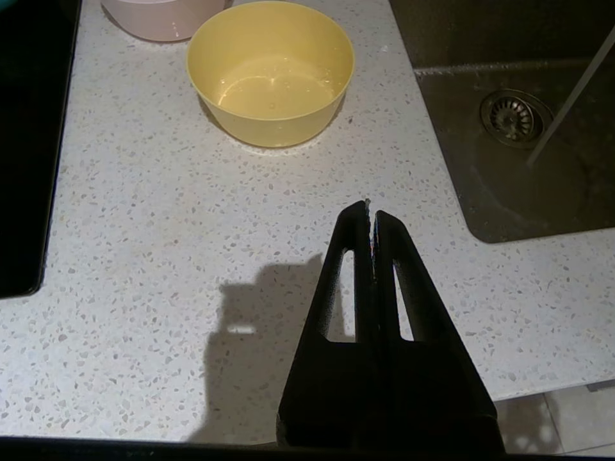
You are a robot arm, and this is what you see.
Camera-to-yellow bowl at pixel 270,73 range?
34.5 centimetres

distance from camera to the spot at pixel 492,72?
65.6 centimetres

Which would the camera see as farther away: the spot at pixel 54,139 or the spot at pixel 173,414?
the spot at pixel 54,139

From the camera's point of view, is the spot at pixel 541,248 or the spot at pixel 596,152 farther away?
the spot at pixel 596,152

